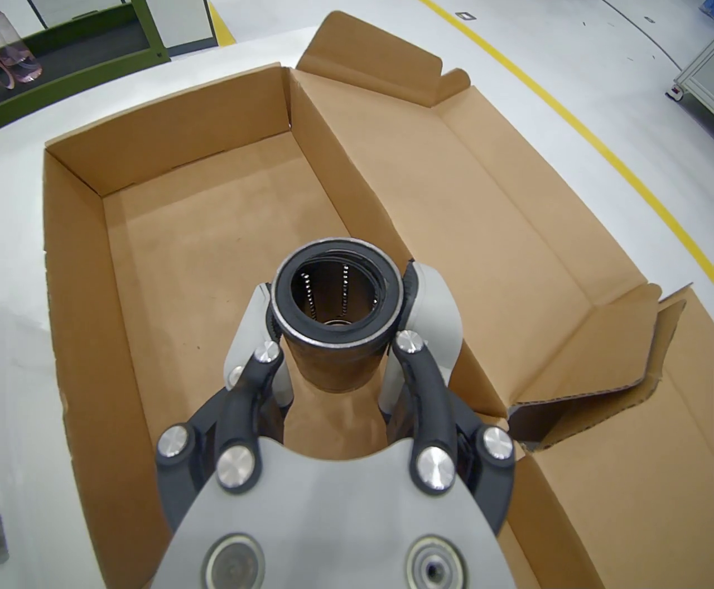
**Question:** Tell me the distance from the viewpoint to the black cylindrical bearing at column 337, row 303. Give it in cm.
**Answer:** 14.0 cm

**Question:** Which one is closer up, pixel column 97, row 274 or pixel column 233, row 442?
**Answer:** pixel column 233, row 442

**Question:** Between the black cylindrical bearing at column 337, row 303 and pixel column 310, row 24, what's the distance in cm?
**Answer:** 199.5 cm

**Question:** please estimate depth for pixel column 310, row 24
Give it in cm.
**Answer:** 145.0 cm

**Question:** What distance separates pixel column 535, row 229 from the camera in cm?
**Answer:** 27.6 cm

**Question:** Need the farther of pixel column 582, row 529 and pixel column 425, row 126 from the camera.
**Answer:** pixel column 425, row 126

**Question:** Checking: how far is pixel column 535, row 229 from pixel column 233, row 442 in cm?
**Answer:** 33.0 cm

**Question:** Please report the distance between the lens and pixel column 519, row 212. Give it in cm.
**Answer:** 28.2 cm

